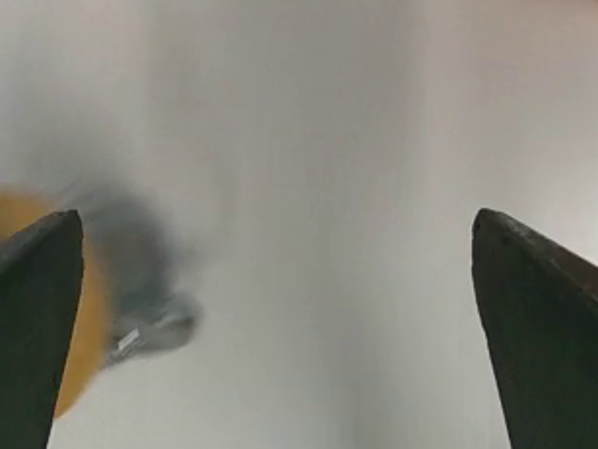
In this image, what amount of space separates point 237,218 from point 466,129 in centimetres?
13.5

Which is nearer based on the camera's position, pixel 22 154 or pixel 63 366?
pixel 63 366

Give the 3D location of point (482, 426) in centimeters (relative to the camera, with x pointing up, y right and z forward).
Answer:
(-10.5, 9.6, 41.2)

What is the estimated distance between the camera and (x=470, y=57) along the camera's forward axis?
389mm

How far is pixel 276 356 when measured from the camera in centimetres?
43.6

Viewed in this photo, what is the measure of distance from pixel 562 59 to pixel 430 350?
166 mm

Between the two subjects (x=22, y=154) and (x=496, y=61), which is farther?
(x=22, y=154)

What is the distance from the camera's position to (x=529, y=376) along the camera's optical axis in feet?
0.39

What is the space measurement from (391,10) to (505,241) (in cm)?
29.2

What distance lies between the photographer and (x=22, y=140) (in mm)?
460

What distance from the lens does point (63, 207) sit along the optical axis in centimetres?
45.8

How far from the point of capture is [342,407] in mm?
430

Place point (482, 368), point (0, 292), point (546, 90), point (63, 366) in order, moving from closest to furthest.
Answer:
point (0, 292)
point (63, 366)
point (546, 90)
point (482, 368)

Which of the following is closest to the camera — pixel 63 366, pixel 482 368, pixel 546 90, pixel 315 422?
pixel 63 366

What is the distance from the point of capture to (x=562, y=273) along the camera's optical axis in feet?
0.36

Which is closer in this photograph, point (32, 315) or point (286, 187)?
point (32, 315)

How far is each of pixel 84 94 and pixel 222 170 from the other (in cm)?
9.8

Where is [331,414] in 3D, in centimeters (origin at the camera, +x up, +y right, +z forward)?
(-10.4, 1.7, 43.2)

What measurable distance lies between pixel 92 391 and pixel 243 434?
98 millimetres

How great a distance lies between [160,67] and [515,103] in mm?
199

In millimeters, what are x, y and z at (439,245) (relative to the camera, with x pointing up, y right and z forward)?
(-10, 74, 406)

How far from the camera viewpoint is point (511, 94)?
387mm

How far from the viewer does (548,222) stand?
391 mm
